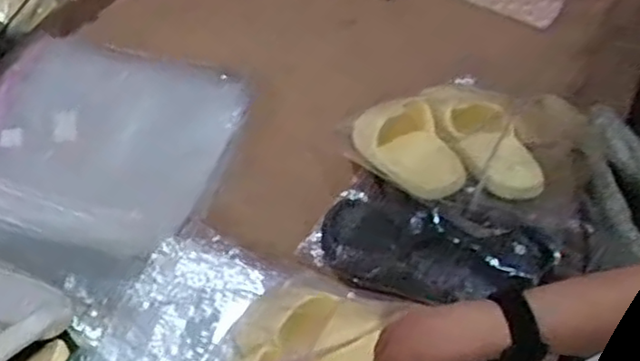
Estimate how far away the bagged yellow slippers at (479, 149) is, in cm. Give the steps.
Edge pixels: (352, 127), (573, 163)
Physical size ≈ 30.4 cm
Apparent size = √((573 − 352)² + (163 − 127)²) = 224 px
Focal length ≈ 680 px
Distance = focal length × physical size / apparent size = 680 × 30.4 / 224 = 92.3 cm
